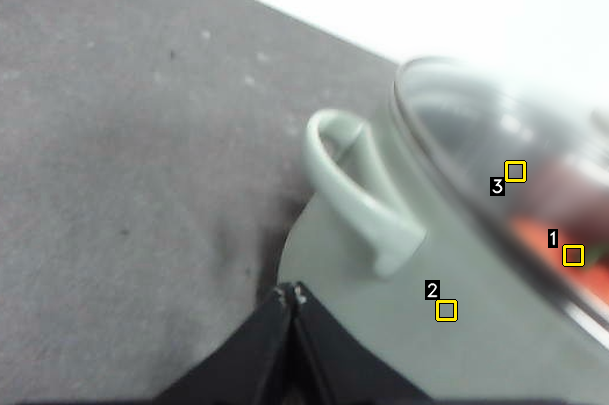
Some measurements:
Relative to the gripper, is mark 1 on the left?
no
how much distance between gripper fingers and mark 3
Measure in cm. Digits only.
24.7
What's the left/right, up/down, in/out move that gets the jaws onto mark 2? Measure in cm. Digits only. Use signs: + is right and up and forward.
5.1, -2.5, 3.5
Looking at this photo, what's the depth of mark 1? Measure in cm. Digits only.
29.2
